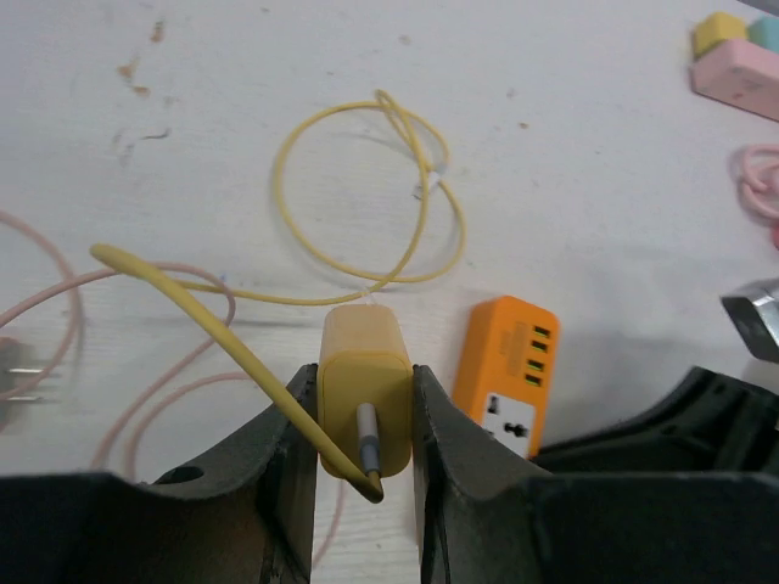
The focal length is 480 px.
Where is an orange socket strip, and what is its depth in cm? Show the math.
Pixel: (506, 359)
Edge pixels: (459, 365), (551, 383)
Span in pixels = √((551 - 459)² + (383 - 365)²) = 94 px
Actual span ≈ 5.7 cm
Distance = focal length · actual span / span in pixels = 480 · 5.7 / 94 = 29.1 cm
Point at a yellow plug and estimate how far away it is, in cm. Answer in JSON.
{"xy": [363, 359], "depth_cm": 13.0}
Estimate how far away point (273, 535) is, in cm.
7.1
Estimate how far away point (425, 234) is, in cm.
31.4
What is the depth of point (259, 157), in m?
0.286
